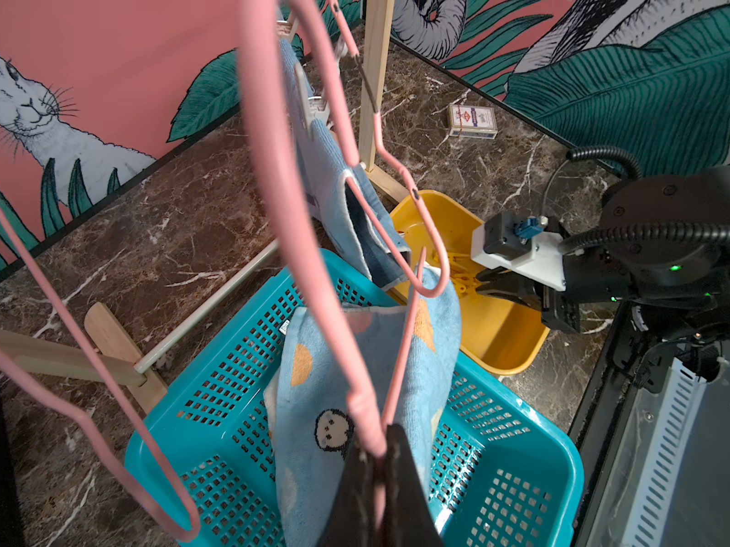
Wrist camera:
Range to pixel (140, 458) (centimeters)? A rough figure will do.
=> 27 cm
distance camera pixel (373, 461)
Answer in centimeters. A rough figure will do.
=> 8 cm
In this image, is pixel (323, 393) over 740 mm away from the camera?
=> No
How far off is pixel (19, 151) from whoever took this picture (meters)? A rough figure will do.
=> 0.40 m
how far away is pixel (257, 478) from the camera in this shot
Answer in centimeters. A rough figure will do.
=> 36 cm
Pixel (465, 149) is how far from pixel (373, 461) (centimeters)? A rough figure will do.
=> 58 cm
